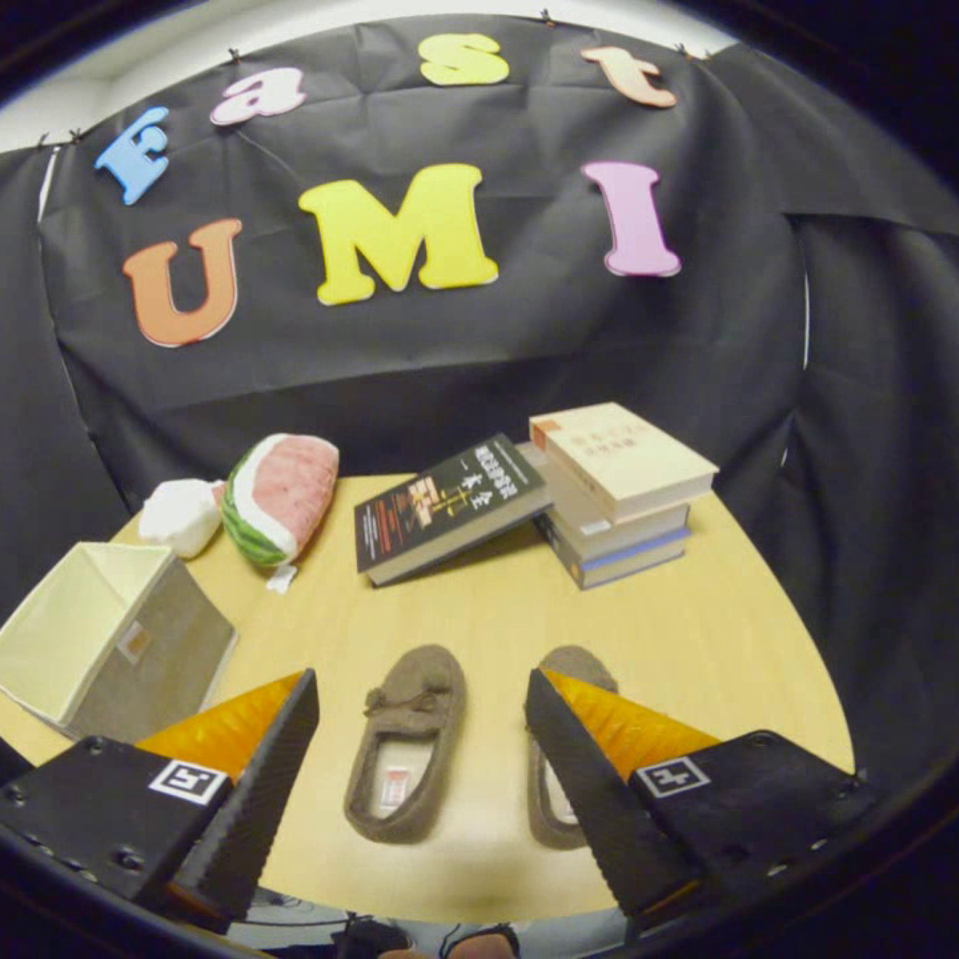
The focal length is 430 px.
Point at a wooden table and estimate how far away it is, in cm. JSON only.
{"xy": [715, 628], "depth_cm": 37.2}
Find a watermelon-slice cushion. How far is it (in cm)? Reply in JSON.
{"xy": [281, 496], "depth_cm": 58.9}
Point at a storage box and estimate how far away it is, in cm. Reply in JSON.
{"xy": [111, 639], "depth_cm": 27.5}
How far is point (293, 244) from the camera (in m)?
0.699
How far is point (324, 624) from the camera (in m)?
0.483
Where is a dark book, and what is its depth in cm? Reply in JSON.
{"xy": [449, 506], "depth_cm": 54.9}
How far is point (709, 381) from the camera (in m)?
0.771
